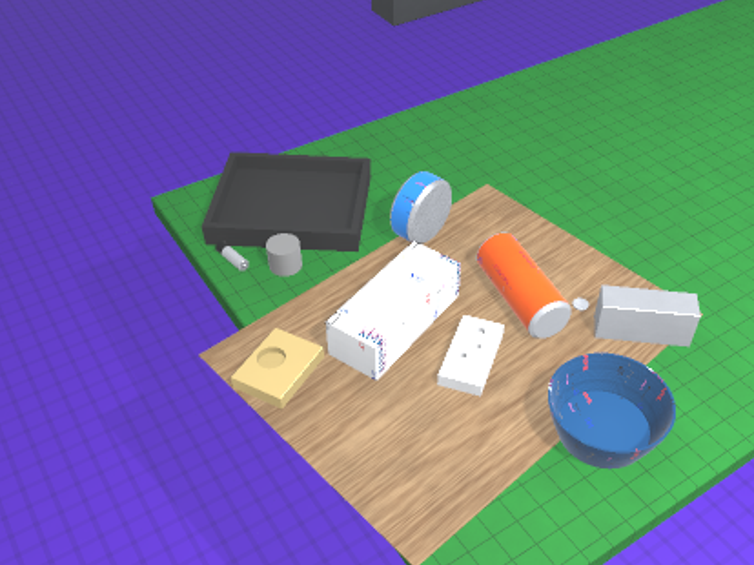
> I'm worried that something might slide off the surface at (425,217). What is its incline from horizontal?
89 deg
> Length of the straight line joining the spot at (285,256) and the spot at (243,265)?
5.8 centimeters
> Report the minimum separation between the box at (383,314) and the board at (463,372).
2.9 centimeters
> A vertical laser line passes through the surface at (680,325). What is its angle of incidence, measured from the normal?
90 deg
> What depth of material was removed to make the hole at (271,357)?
0.8 centimeters
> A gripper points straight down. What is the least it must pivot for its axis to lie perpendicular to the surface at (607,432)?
0 deg
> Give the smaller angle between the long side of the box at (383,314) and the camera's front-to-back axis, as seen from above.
38 deg
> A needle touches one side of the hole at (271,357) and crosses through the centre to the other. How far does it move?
3.0 centimeters
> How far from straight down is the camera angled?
47 deg
